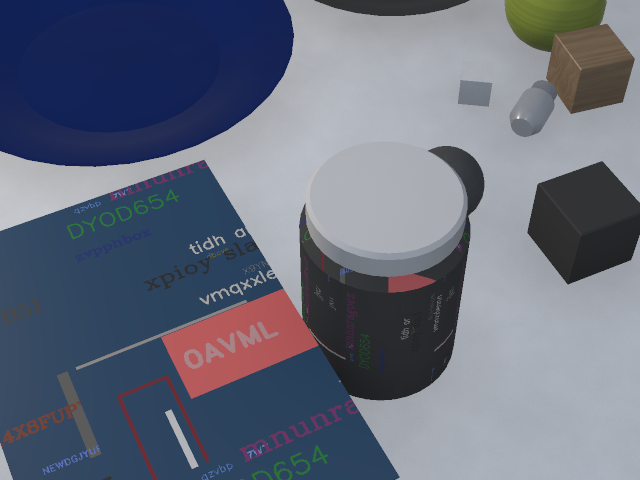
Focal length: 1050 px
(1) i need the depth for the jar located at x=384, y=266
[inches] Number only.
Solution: 17.2
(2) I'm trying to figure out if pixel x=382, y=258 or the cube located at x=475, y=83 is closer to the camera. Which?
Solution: pixel x=382, y=258
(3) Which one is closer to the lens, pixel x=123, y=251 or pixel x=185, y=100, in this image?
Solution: pixel x=123, y=251
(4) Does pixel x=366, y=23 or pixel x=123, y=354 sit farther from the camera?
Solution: pixel x=366, y=23
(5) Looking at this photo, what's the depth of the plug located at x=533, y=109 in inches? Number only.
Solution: 24.6
